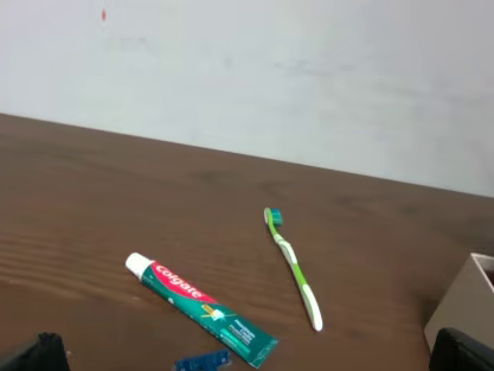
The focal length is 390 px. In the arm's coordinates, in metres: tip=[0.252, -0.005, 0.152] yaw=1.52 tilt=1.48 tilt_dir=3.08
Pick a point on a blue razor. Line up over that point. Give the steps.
Blue razor: pixel (204, 363)
Spot straight below the gripper: below the image
Error right in the image ≈ 0.004 m
Error up in the image ≈ 0.119 m
Image right, in the arm's axes = (cos(yaw), sin(yaw)) = (cos(1.52), sin(1.52)) = (0.051, 0.999)
Image up, in the arm's axes = (-sin(yaw), cos(yaw)) = (-0.999, 0.051)
Move = error right × image right + error up × image up = 0.004 × (0.051, 0.999) + 0.119 × (-0.999, 0.051) = (-0.119, 0.010) m
New position = tip + move = (0.252, -0.005) + (-0.119, 0.010) = (0.133, 0.005) m
Distance to move = √((-0.119)² + 0.010²) = 0.119 m
Lined up already (within 0.02 m)? 0.119 ≥ 0.02, so no
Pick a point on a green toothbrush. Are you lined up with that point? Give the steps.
Green toothbrush: pixel (273, 217)
Spot straight below the gripper: below the image
Error right in the image ≈ 0.066 m
Error up in the image ≈ 0.318 m
Image right, in the arm's axes = (cos(yaw), sin(yaw)) = (cos(1.52), sin(1.52)) = (0.051, 0.999)
Image up, in the arm's axes = (-sin(yaw), cos(yaw)) = (-0.999, 0.051)
Move = error right × image right + error up × image up = 0.066 × (0.051, 0.999) + 0.318 × (-0.999, 0.051) = (-0.314, 0.082) m
New position = tip + move = (0.252, -0.005) + (-0.314, 0.082) = (-0.062, 0.077) m
Distance to move = √((-0.314)² + 0.082²) = 0.325 m
Lined up (within 0.02 m)? 0.325 ≥ 0.02, so no
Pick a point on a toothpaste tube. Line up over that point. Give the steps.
Toothpaste tube: pixel (251, 343)
Spot straight below the gripper: below the image
Error right in the image ≈ 0.038 m
Error up in the image ≈ 0.135 m
Image right, in the arm's axes = (cos(yaw), sin(yaw)) = (cos(1.52), sin(1.52)) = (0.051, 0.999)
Image up, in the arm's axes = (-sin(yaw), cos(yaw)) = (-0.999, 0.051)
Move = error right × image right + error up × image up = 0.038 × (0.051, 0.999) + 0.135 × (-0.999, 0.051) = (-0.133, 0.045) m
New position = tip + move = (0.252, -0.005) + (-0.133, 0.045) = (0.119, 0.040) m
Distance to move = √((-0.133)² + 0.045²) = 0.140 m
Lined up already (within 0.02 m)? 0.140 ≥ 0.02, so no
